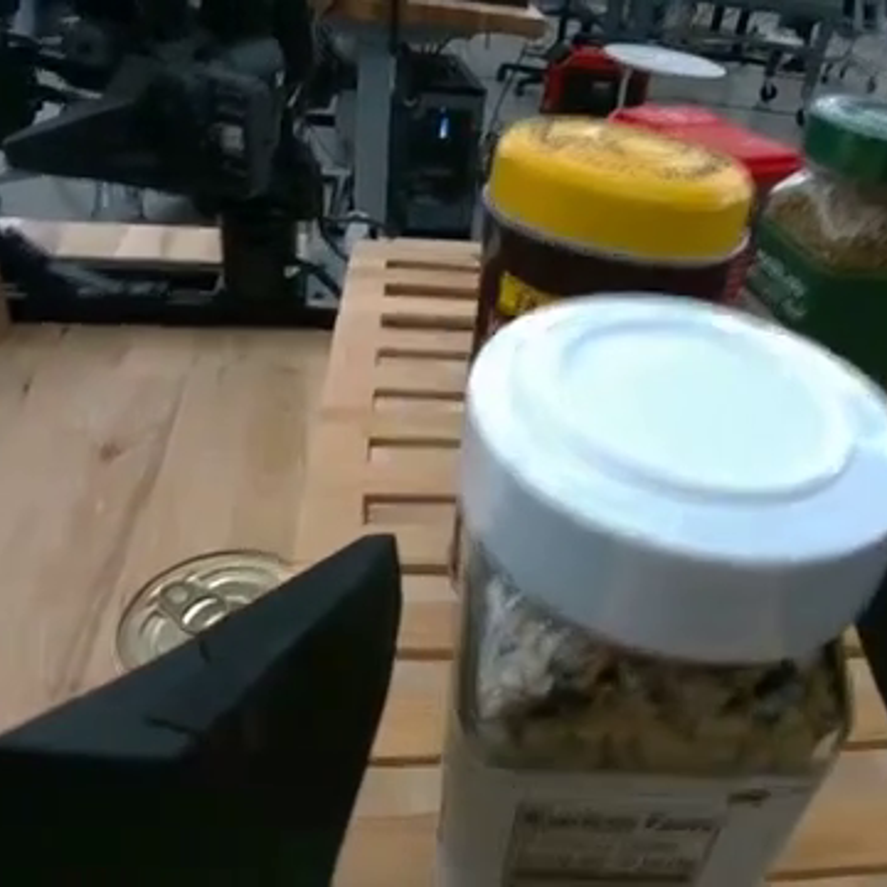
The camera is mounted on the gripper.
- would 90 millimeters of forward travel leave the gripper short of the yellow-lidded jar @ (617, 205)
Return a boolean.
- False
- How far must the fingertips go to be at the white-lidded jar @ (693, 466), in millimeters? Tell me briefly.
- About 45 millimeters.
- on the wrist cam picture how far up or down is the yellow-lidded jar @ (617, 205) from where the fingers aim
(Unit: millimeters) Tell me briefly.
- A correction of 47 millimeters up.
